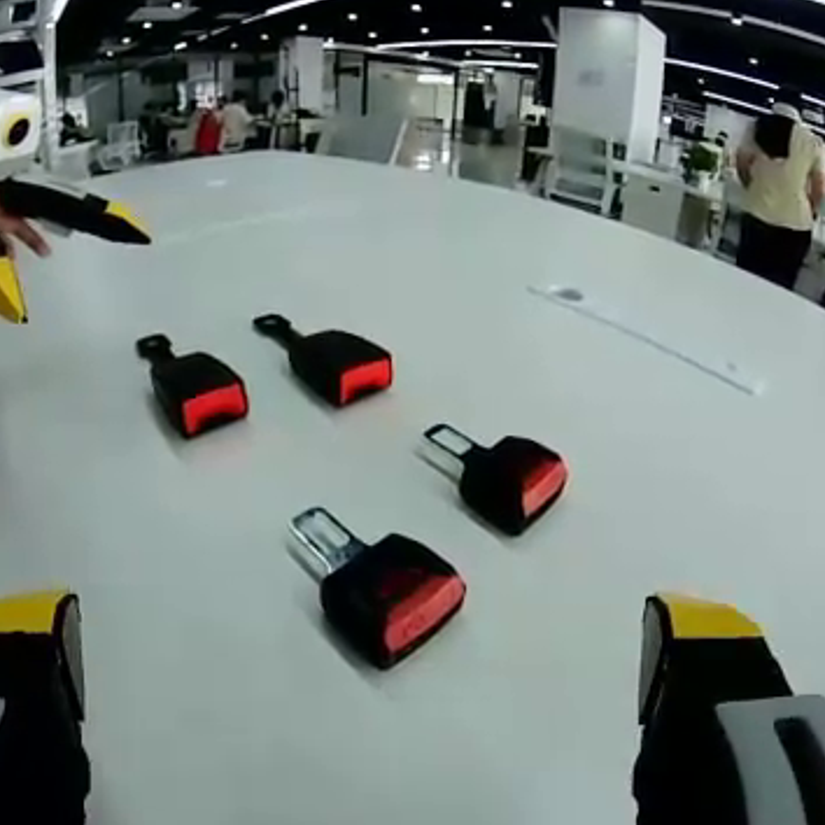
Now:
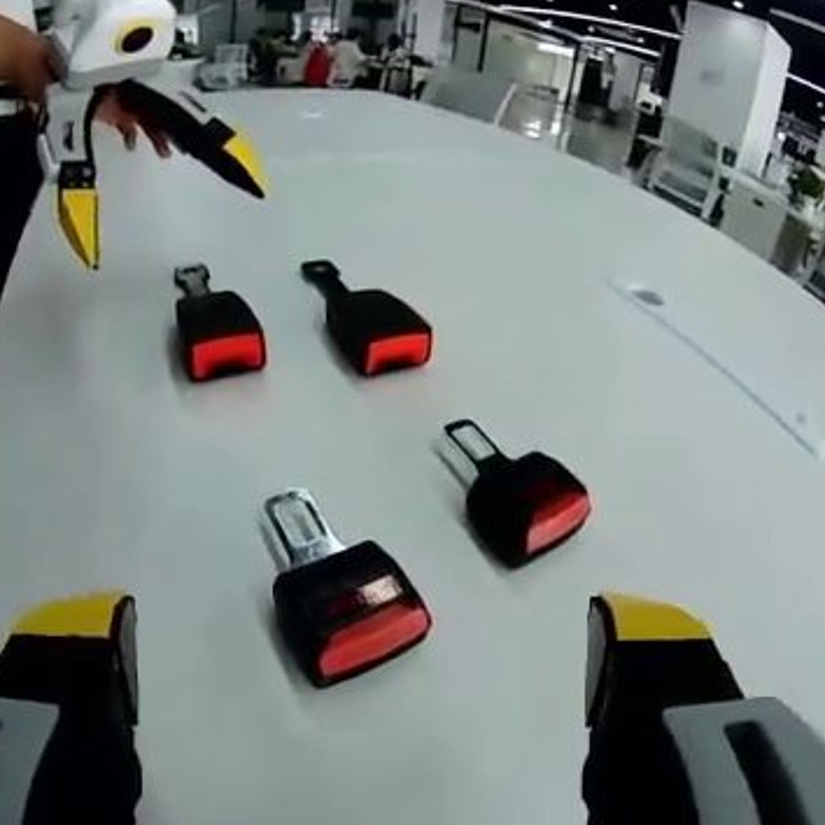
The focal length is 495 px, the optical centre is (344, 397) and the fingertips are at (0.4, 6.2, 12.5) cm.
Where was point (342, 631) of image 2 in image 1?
[395, 610]
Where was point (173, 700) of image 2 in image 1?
[243, 699]
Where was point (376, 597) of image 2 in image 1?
[417, 576]
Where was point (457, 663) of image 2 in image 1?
[494, 619]
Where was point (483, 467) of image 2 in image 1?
[466, 459]
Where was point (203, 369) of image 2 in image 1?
[194, 424]
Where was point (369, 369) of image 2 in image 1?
[342, 398]
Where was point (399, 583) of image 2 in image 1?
[433, 560]
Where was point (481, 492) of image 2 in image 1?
[470, 480]
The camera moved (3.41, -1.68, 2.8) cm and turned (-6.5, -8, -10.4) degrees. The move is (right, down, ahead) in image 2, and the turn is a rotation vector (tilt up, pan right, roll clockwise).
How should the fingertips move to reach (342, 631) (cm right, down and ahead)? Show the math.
Same point in image 1: (395, 610)
Lens distortion: significant, but it mostly cancels in the depth
Corrected for the turn = (395, 610) rotated by (6.5, 8, 10.4) degrees = (428, 561)
Shift in x = 428 - 342 = 86 px
Pixels from centre = 428 - 344 = 84 px
Depth = (focal length · move right - pixels from centre · move ahead) / shift = (495 · 3.41 - 84 · 2.8) / 86 = (1687.95 - 235.2) / 86 = 1452.75 / 86 = 16.9 cm
Right of the camera ≈ -0.1 cm
Down from the camera ≈ 8.7 cm
Offset = (right, down, depth) - fingertips = (-0.1, 8.7, 16.9) - (0.4, 6.2, 12.5) = (-0.5, 2.5, 4.4) cm
Between the fingers? no
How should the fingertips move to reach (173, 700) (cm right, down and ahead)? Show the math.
Same point in image 1: (243, 699)
Lens distortion: too large to triangulate
Depth by eye ≈ 15.8 cm
Right of the camera ≈ -6.7 cm
Down from the camera ≈ 11.8 cm
Offset = (right, down, depth) - fingertips = (-6.7, 11.8, 15.8) - (0.4, 6.2, 12.5) = (-7.1, 5.6, 3.3) cm
Between the fingers? no
